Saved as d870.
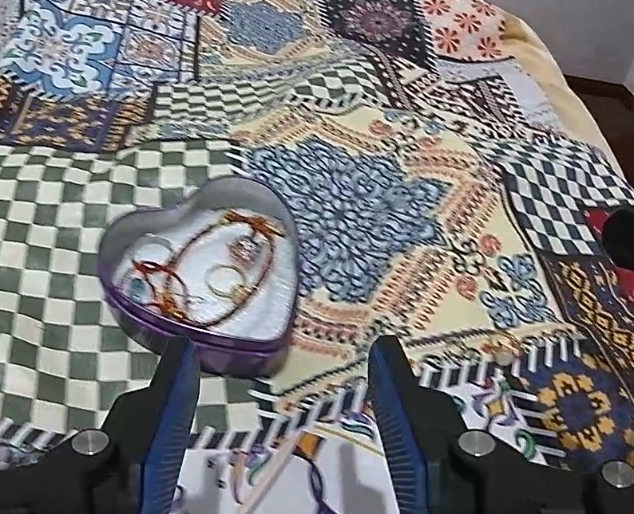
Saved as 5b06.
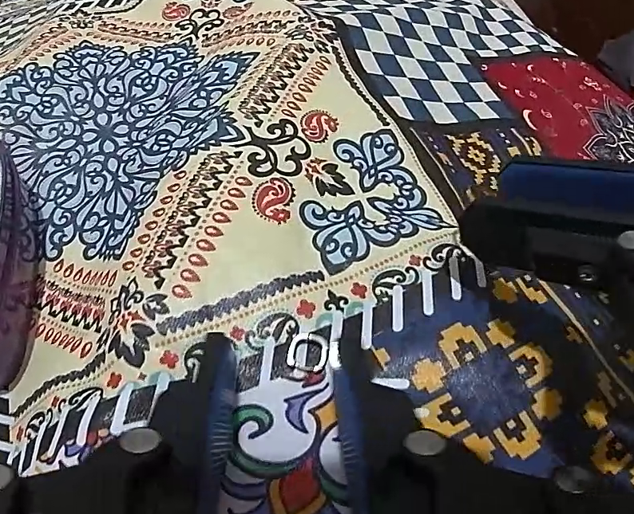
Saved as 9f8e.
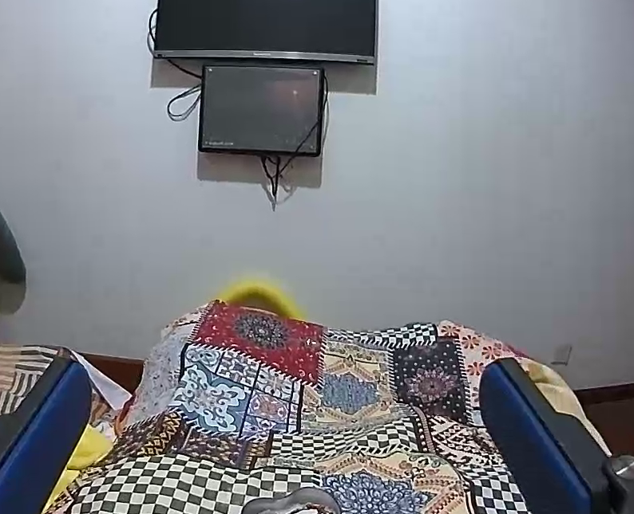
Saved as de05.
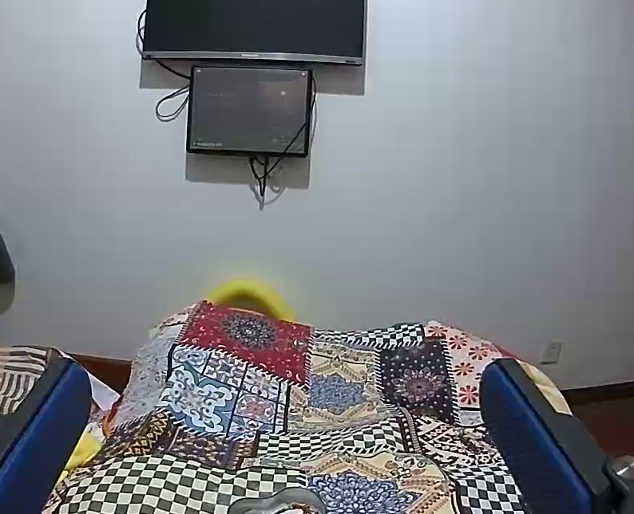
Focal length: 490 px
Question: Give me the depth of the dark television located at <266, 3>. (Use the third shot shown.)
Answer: 142.6 cm.

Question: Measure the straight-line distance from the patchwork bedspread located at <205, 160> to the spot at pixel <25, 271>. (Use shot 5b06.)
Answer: 7.4 cm.

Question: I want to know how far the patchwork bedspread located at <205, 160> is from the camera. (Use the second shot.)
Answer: 15.8 cm.

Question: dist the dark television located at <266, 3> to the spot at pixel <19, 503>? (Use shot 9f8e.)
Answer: 160.8 cm.

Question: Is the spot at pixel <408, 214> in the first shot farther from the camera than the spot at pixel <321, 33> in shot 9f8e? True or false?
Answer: False.

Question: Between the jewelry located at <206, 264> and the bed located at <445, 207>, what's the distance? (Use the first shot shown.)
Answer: 14.0 cm.

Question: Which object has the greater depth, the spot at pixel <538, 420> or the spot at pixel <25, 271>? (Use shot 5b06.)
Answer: The spot at pixel <25, 271>.

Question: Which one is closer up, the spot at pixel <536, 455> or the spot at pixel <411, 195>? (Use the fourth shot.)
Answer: The spot at pixel <536, 455>.

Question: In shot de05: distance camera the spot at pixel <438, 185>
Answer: 165.8 cm.

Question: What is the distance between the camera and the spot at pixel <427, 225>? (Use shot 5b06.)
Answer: 15.8 cm.

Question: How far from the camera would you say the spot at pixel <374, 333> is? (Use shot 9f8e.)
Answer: 105.3 cm.

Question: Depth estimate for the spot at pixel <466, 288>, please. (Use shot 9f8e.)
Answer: 172.8 cm.

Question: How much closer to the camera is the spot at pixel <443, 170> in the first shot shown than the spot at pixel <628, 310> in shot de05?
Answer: 151.9 cm.

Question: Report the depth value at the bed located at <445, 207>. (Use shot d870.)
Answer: 27.9 cm.

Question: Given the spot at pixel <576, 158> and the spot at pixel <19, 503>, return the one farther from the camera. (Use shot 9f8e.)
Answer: The spot at pixel <576, 158>.

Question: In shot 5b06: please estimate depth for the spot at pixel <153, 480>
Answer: 7.4 cm.

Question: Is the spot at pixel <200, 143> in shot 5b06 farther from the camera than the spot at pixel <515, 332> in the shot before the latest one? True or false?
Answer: False.

